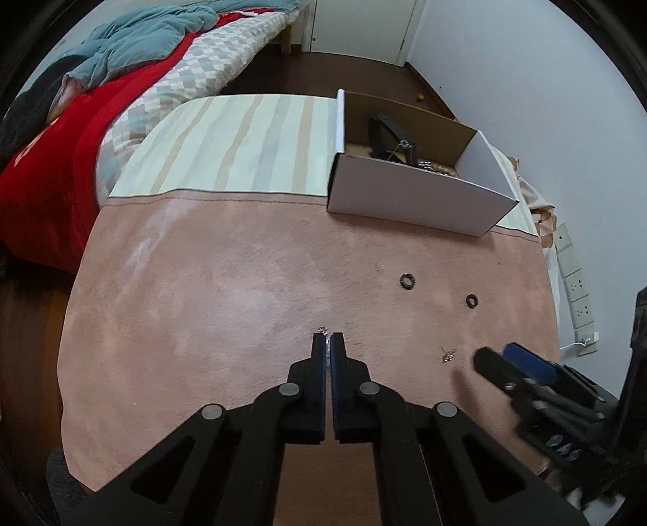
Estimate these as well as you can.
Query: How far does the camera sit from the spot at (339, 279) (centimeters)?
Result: About 19.5 cm.
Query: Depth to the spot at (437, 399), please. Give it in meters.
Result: About 0.165 m.
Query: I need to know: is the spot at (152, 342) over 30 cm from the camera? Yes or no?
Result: No.
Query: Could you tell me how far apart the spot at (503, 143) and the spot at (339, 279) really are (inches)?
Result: About 45.1 in.
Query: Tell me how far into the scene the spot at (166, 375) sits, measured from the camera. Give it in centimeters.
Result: About 14.5 cm.
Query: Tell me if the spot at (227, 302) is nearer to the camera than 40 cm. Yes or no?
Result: Yes.
